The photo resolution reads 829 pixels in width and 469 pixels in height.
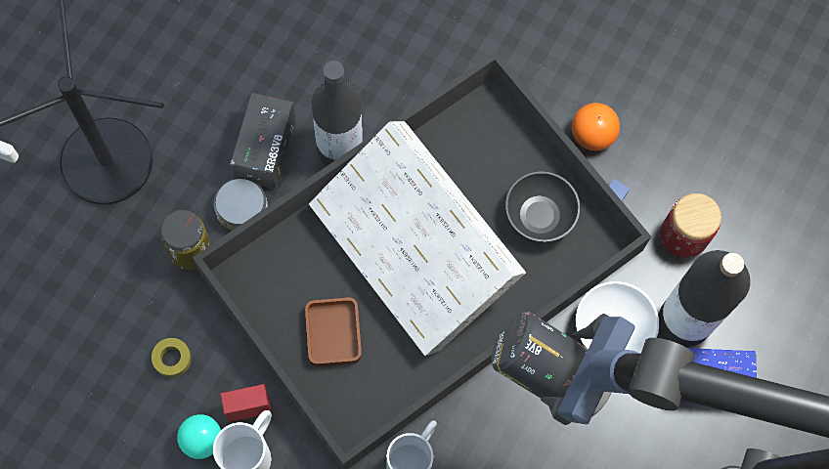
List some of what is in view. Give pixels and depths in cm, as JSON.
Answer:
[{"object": "can", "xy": [239, 201], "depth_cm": 217.7}]

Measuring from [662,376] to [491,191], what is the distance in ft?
2.513

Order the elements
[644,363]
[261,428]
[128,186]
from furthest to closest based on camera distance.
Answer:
[128,186] → [261,428] → [644,363]

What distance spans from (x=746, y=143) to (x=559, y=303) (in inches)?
17.94

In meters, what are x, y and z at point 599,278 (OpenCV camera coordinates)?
(0.294, 0.071, 2.147)

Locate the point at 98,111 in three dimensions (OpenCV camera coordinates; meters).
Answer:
(-0.529, -0.205, 2.258)

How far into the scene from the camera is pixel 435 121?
226.3cm

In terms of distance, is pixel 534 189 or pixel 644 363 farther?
pixel 534 189

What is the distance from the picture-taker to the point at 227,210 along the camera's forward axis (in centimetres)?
217.2

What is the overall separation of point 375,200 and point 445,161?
7.22 inches

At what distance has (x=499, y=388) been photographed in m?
2.126

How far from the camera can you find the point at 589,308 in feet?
7.065

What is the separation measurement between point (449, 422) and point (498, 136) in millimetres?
489

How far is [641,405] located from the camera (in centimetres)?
212.2

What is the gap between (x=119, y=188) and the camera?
2.202 meters

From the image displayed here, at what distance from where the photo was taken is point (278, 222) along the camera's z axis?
2193 millimetres

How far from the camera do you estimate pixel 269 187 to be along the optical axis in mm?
2218
